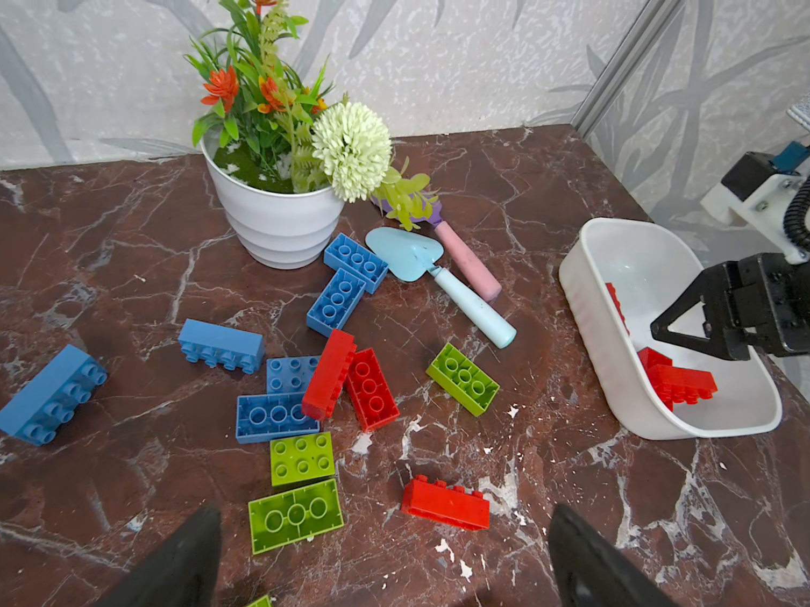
Input: If the frame stays fixed, which way must the picture move to put the blue bricks in the centre, left or right?
Output: right
Input: If I add a logo on one half, which half keeps it off the blue bricks, left or right?
Output: right
